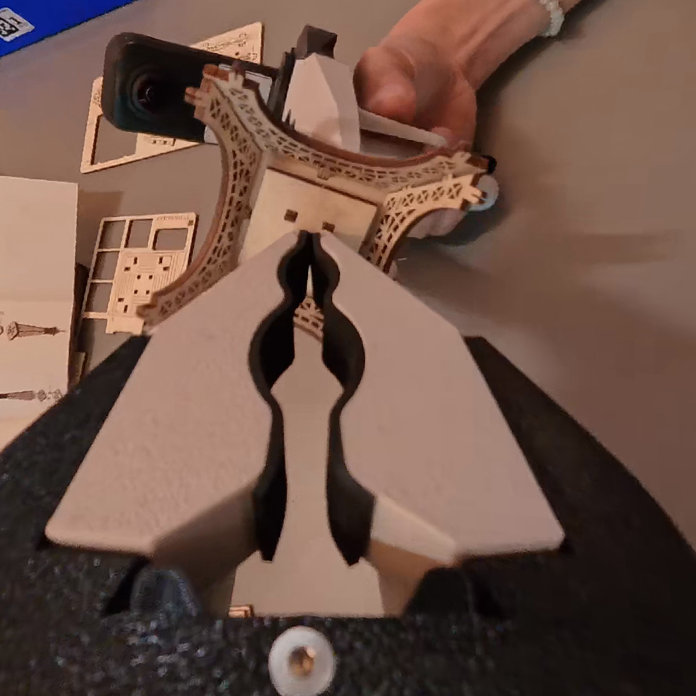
distance from the wooden model at (313, 203) to the point at (563, 65) = 227 mm
viewer distance to the point at (617, 597) = 65 mm
the wooden model at (313, 203) depth estimate = 147 mm
estimated 3D distance, the point at (599, 114) to the point at (181, 177) = 272 mm
farther of the point at (619, 28) and the point at (120, 384) = The point at (619, 28)
